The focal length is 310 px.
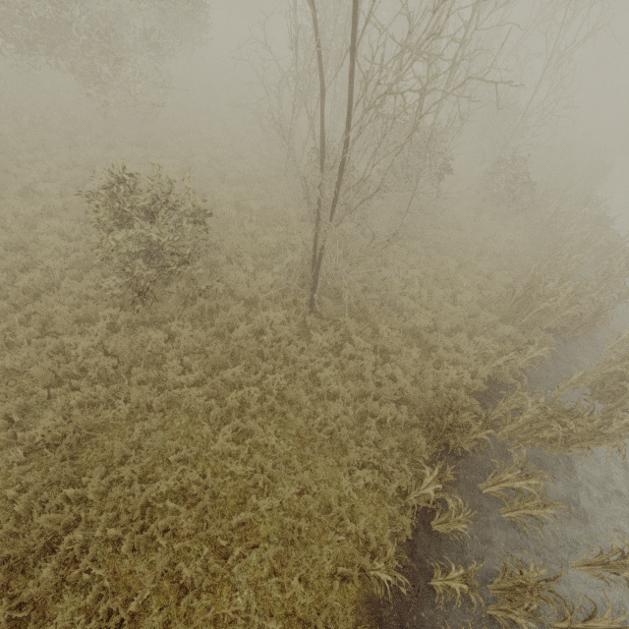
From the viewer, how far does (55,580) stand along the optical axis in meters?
4.50

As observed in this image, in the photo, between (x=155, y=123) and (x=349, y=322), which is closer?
(x=349, y=322)

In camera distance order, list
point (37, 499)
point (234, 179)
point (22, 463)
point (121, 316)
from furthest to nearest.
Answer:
point (234, 179) → point (121, 316) → point (22, 463) → point (37, 499)

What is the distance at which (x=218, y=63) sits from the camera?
25766 millimetres

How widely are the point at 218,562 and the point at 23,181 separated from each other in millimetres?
12798

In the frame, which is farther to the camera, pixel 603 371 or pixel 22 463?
pixel 603 371

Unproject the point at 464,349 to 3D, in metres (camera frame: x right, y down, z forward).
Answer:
(4.36, 1.01, 9.14)

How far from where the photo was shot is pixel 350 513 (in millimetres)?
5961

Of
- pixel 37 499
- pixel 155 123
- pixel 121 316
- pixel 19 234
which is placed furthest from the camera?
pixel 155 123

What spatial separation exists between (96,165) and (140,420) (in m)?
10.5

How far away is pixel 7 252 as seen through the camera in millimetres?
8656

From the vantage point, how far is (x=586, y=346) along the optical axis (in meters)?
10.6

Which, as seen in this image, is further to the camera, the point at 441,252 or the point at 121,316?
the point at 441,252

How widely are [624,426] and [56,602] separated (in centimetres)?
1113

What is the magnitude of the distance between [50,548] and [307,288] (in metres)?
7.39

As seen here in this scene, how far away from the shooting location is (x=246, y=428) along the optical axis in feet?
21.7

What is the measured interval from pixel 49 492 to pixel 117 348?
2.67m

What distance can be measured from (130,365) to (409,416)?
656 cm

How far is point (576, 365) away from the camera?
9.92 metres

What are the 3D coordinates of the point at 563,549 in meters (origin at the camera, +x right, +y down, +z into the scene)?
(5.00, 4.72, 6.31)

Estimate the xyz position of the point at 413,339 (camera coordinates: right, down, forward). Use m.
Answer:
(2.91, 0.74, 9.28)

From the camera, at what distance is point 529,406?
6820 mm

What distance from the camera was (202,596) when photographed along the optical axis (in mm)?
4844
